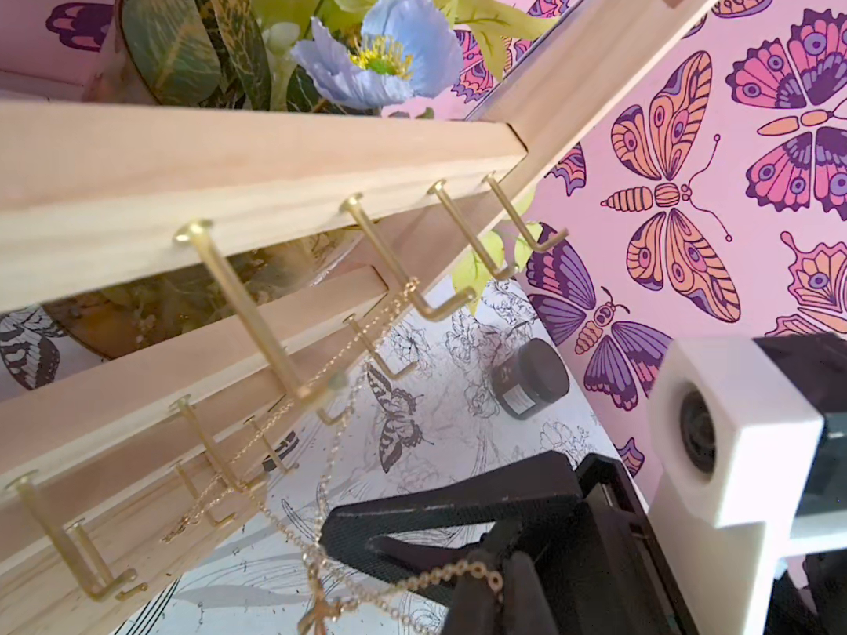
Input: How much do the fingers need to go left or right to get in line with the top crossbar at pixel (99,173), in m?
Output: Should be 0.052 meters left.
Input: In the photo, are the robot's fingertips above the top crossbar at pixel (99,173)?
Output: No.
